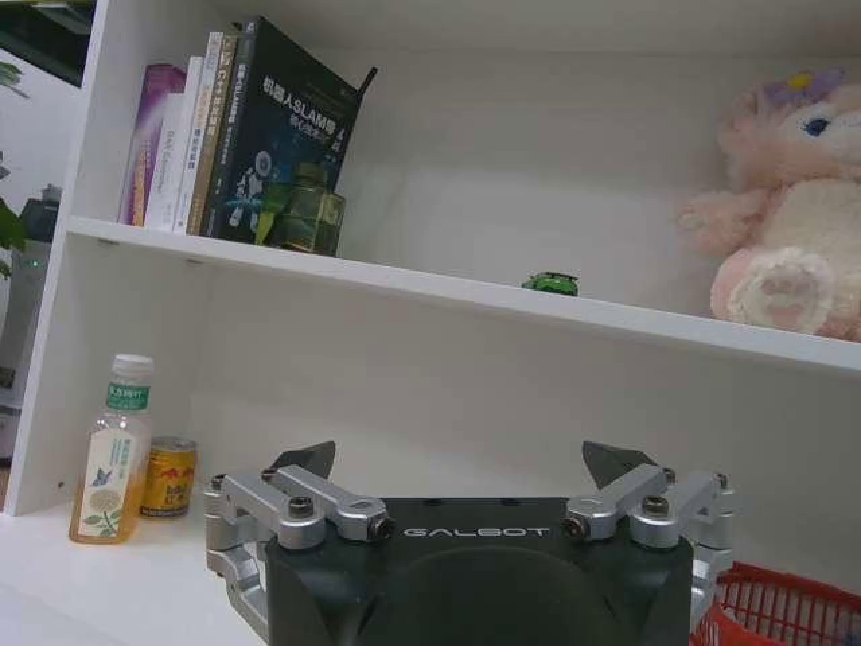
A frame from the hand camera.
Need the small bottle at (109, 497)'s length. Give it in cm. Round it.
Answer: 20 centimetres
